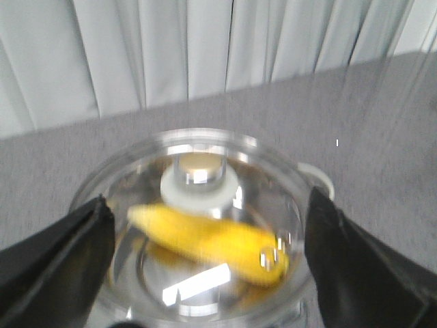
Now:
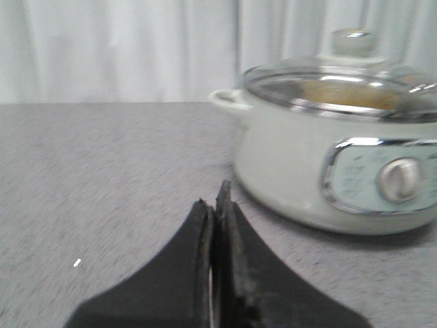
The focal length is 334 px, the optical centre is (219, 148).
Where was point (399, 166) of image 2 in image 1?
out of view
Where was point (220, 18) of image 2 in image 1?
[46, 29]
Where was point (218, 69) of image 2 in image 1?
[61, 89]
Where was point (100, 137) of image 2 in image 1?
out of view
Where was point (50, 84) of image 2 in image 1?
out of view
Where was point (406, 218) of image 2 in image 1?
out of view
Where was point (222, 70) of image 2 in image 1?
[67, 89]
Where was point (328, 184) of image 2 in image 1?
out of view
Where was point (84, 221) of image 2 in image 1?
out of view
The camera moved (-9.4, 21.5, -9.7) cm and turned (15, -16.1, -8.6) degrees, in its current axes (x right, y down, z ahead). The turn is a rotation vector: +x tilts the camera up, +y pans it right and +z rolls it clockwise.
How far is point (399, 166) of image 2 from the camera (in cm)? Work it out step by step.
Same point in image 1: out of view, so can't triangulate
Depth ≈ 28.3 cm
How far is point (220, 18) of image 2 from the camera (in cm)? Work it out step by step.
Same point in image 1: (46, 29)
Lens distortion: small
Without the rotation = (46, 29) rotated by (-15, 16.1, 8.6) degrees = (169, 113)
Disparity in y = 113 − 18 = 95 px
Pixels from centre = 113 − 148 = -35 px
Depth = (focal length × move down − pixels from centre × move ahead) / disparity = (334 × 21.5 − (-35) × (-9.7)) / 95 = (7181 − 339.5) / 95 = 6841.5 / 95 = 72.0 cm
